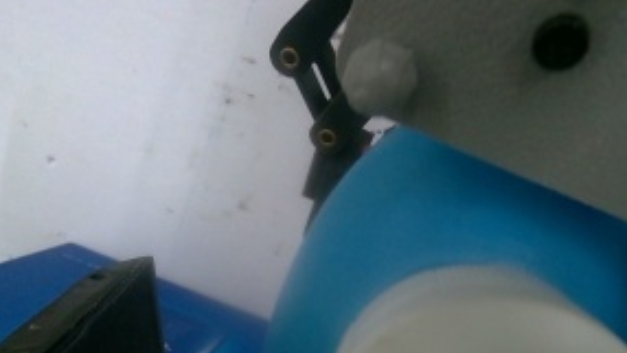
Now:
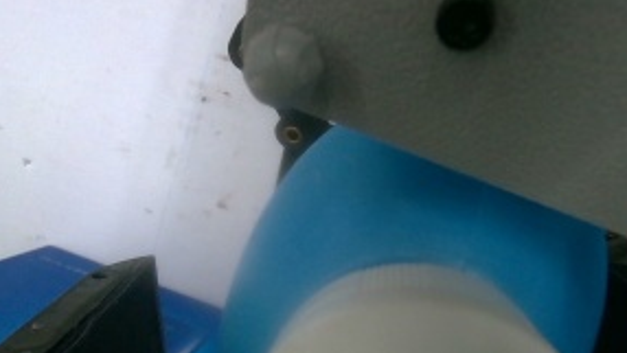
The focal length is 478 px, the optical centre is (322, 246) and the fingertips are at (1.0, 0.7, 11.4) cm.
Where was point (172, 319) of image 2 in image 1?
[192, 318]
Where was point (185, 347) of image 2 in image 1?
[205, 347]
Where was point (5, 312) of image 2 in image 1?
[27, 308]
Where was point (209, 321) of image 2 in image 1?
[230, 321]
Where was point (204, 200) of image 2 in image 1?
[226, 201]
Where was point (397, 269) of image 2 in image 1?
[468, 270]
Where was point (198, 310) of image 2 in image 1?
[217, 310]
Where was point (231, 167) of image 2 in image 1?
[253, 169]
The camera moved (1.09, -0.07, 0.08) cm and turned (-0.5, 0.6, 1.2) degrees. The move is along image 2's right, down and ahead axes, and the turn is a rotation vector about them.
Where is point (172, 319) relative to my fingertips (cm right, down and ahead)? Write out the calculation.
Same point in image 1: (192, 318)
Lens distortion: small
Without the rotation = (192, 318) rotated by (0.5, -0.6, -1.2) degrees = (188, 317)
Disparity in x = 188 − 172 = 16 px
Pixels from centre = 188 − 322 = -134 px
Depth = (focal length × move right − pixels from centre × move ahead) ÷ disparity = (478 × 1.09 − (-134) × 0.08) ÷ 16 = (521.02 − (-10.72)) ÷ 16 = 531.74 ÷ 16 = 33.2 cm
Right of the camera = (x − centre x) × depth ÷ focal length = (172 − 322) × 33.2 ÷ 478 = -10.4 cm
Down from the camera = (y − centre y) × depth ÷ focal length = (319 − 246) × 33.2 ÷ 478 = 5.1 cm
Offset = (right, down, depth) − fingertips = (-10.4, 5.1, 33.2) − (1.0, 0.7, 11.4) = (-11.4, 4.4, 21.8) cm
Is that point where the fingertips would close? no
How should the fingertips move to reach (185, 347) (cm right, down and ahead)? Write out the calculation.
Same point in image 1: (205, 347)
Lens distortion: small
Without the rotation = (205, 347) rotated by (0.5, -0.6, -1.2) degrees = (202, 345)
Disparity in x = 202 − 185 = 17 px
Pixels from centre = 202 − 322 = -120 px
Depth = (focal length × move right − pixels from centre × move ahead) ÷ disparity = (478 × 1.09 − (-120) × 0.08) ÷ 17 = (521.02 − (-9.6)) ÷ 17 = 530.62 ÷ 17 = 31.2 cm
Right of the camera = (x − centre x) × depth ÷ focal length = (185 − 322) × 31.2 ÷ 478 = -8.9 cm
Down from the camera = (y − centre y) × depth ÷ focal length = (347 − 246) × 31.2 ÷ 478 = 6.6 cm
Offset = (right, down, depth) − fingertips = (-8.9, 6.6, 31.2) − (1.0, 0.7, 11.4) = (-9.9, 5.9, 19.8) cm
Is that point where the fingertips would close? no
